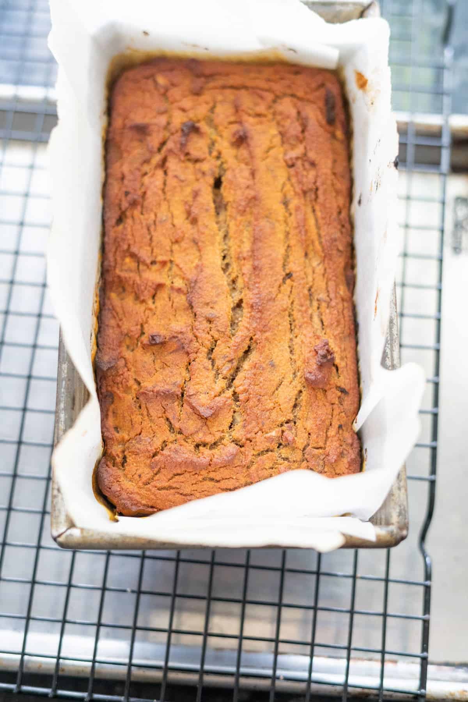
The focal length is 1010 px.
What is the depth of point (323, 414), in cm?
43.1
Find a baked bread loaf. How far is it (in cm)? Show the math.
Pixel: (225, 283)
Edges: (211, 493), (236, 65)
Span in the image = sqrt((236 - 211)^2 + (493 - 65)^2) = 429 px
True span ≈ 19.0 cm
Depth = focal length * true span / span in the image = 1010 * 19.0 / 429 = 44.7 cm
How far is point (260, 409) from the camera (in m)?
0.43
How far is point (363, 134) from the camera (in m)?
0.46
